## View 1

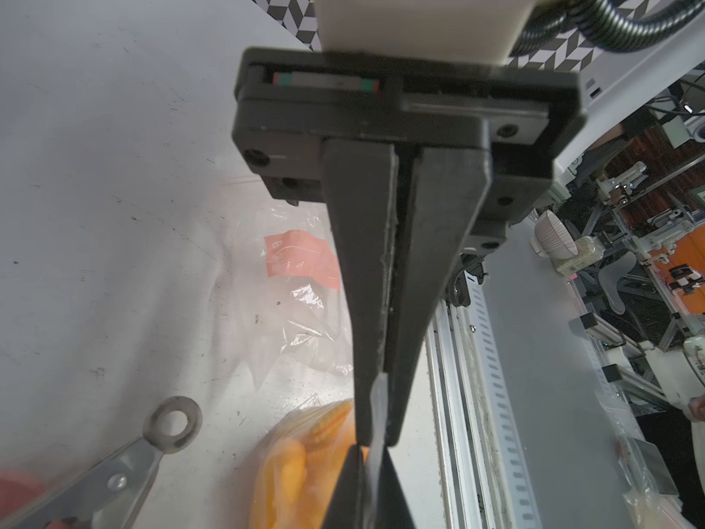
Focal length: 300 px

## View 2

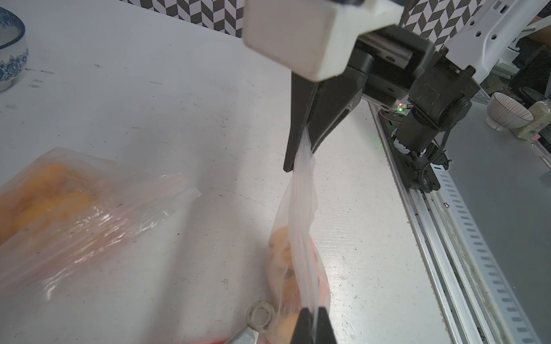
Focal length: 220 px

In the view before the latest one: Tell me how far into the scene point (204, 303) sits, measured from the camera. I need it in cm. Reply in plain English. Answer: Seen from the camera, point (204, 303) lies at a depth of 18.9 cm.
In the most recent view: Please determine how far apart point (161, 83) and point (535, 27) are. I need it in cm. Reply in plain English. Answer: Taking depth into account, point (161, 83) and point (535, 27) are 49.9 cm apart.
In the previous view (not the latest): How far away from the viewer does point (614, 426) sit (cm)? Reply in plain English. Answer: From where the picture was taken, point (614, 426) is about 48.2 cm away.
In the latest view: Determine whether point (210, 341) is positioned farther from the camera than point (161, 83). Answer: No.
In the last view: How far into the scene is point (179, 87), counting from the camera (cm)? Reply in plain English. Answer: Point (179, 87) sits 35.7 cm from the camera.
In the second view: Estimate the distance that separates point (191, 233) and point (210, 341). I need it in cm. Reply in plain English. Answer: The real-world distance between point (191, 233) and point (210, 341) is approximately 9.1 cm.
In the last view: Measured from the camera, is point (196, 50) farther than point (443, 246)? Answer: Yes.
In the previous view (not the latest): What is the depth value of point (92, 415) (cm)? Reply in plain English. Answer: Point (92, 415) sits 13.5 cm from the camera.
